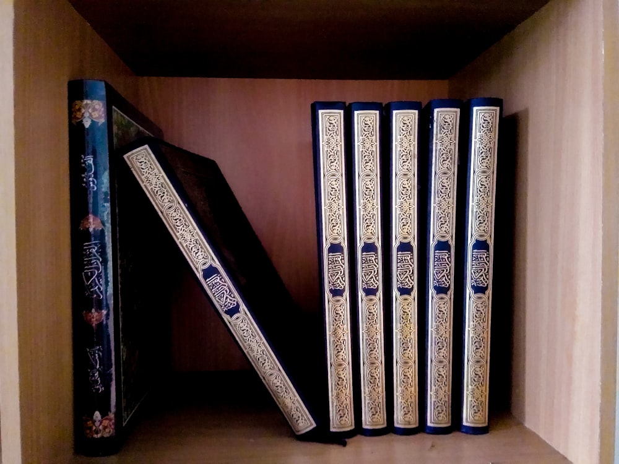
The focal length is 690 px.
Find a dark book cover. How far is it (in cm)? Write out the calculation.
Position in the image: (102, 271)
Edge pixels: (99, 83), (111, 451)
Span in the image = sqrt((111 - 99)**2 + (451 - 83)**2) = 368 px
Real span ~ 26.5 cm
Distance = focal length * real span / span in the image = 690 * 26.5 / 368 = 49.7 cm
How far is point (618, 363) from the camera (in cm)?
46.4
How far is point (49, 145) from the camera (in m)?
0.46
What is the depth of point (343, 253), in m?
0.52
